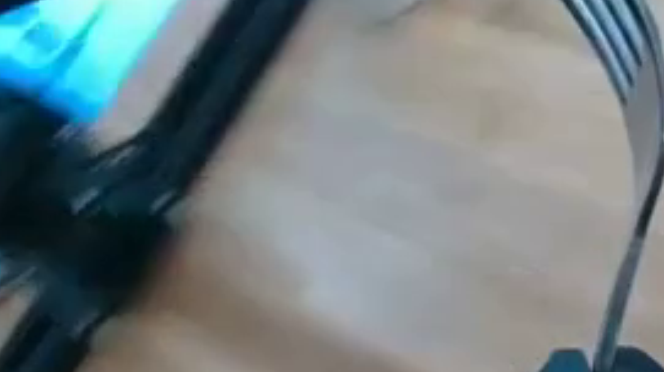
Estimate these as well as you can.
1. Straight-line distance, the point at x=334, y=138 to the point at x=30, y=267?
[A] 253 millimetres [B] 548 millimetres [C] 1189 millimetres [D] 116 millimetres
A
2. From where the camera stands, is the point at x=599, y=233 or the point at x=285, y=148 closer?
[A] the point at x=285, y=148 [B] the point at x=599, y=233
B
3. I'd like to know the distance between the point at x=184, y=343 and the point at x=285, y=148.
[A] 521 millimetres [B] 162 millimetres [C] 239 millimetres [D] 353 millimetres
B
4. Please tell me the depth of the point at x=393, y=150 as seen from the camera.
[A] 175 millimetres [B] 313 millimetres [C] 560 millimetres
C
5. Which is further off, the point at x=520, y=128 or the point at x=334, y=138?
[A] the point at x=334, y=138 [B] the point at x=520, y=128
A
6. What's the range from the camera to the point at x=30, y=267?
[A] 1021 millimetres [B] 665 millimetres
B
